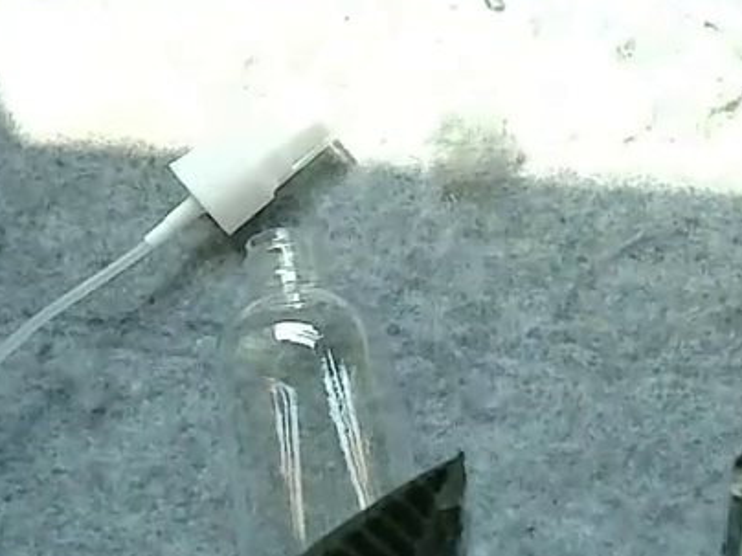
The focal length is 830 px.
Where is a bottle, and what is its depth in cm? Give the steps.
Pixel: (316, 441)
Edge pixels: (227, 412), (391, 395)
Span in the image = sqrt((391 - 227)^2 + (412 - 395)^2) = 165 px
Actual span ≈ 4.4 cm
Distance = focal length * actual span / span in the image = 830 * 4.4 / 165 = 22.1 cm
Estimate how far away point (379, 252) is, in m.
0.222
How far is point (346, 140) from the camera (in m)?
0.230
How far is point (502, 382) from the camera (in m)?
0.212
